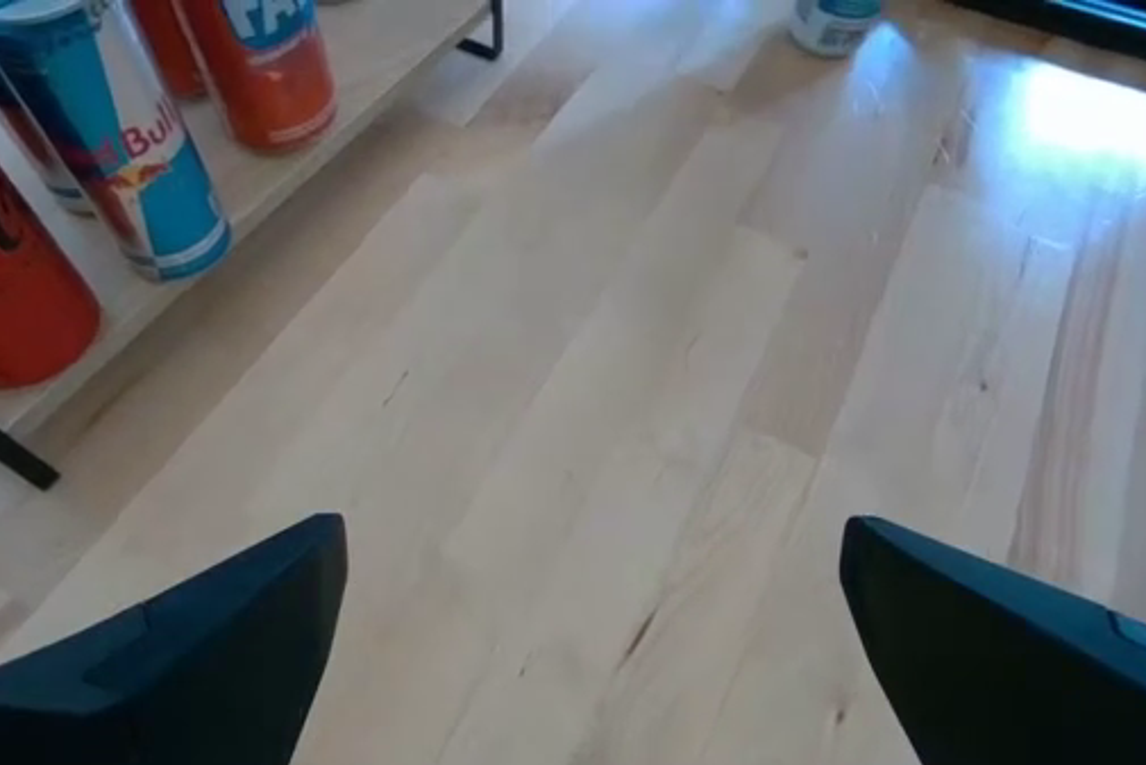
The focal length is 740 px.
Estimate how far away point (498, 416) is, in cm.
37.6
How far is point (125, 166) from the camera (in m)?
0.299
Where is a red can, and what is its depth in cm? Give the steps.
Position in the image: (257, 35)
Endpoints: (213, 79), (323, 53)
Span in the image = √((323 - 213)² + (79 - 53)²) = 113 px
Physical span ≈ 5.6 cm
Distance from the camera = focal length · physical span / span in the image = 740 · 5.6 / 113 = 36.7 cm
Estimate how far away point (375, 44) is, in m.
0.458
